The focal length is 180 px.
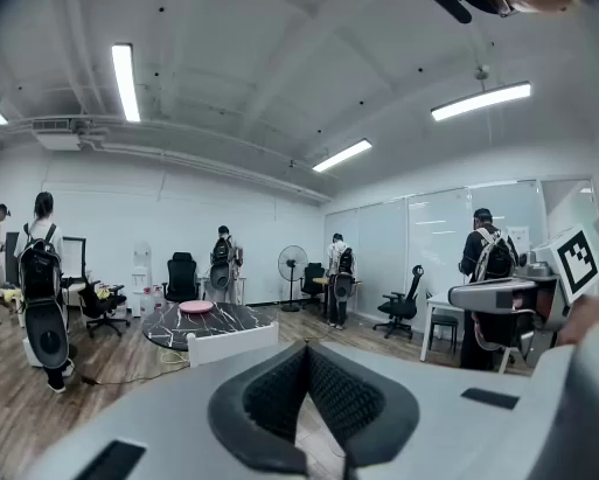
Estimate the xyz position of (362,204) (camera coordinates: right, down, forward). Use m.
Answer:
(1.375, -0.784, 3.725)

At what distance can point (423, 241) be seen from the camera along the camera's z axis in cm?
261.7

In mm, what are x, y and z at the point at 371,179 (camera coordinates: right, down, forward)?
(1554, -1338, 3591)

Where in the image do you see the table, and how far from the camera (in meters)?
(180, 322), 0.880 meters

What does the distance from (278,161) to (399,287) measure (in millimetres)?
3853

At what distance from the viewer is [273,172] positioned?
4.122 m

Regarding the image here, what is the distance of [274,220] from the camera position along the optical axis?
4098 millimetres

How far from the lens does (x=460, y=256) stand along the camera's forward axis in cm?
209.9

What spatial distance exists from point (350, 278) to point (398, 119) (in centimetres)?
294.2

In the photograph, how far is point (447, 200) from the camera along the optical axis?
233.7 centimetres

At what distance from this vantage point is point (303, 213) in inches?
179.26

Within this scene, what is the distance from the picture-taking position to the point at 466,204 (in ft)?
6.865

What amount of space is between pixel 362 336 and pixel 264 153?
4.183 meters

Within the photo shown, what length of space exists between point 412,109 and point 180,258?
4.741 m

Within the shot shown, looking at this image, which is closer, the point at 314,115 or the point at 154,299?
the point at 154,299

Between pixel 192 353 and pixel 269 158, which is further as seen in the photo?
pixel 269 158

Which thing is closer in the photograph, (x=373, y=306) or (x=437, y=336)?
(x=437, y=336)

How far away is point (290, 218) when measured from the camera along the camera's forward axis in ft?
14.209

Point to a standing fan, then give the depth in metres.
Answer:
(293, 265), 3.814 metres
